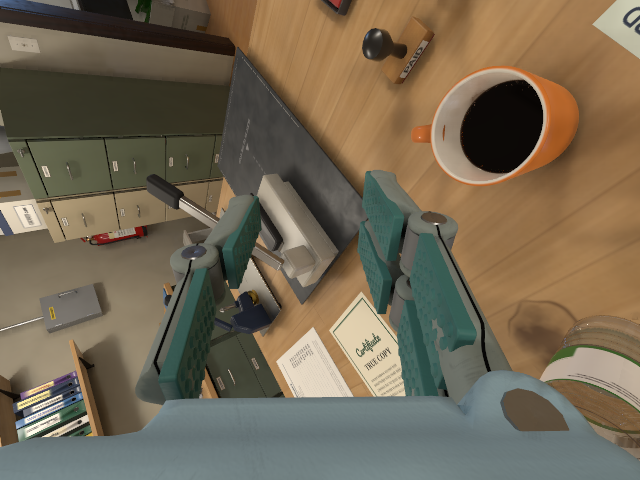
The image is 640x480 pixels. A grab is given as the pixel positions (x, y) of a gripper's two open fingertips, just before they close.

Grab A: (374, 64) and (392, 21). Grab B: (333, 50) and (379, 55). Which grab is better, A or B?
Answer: A

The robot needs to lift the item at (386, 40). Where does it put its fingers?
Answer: [[377, 65], [401, 27]]

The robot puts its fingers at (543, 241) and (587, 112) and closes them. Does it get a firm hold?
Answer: No

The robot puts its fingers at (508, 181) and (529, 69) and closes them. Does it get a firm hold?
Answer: Yes

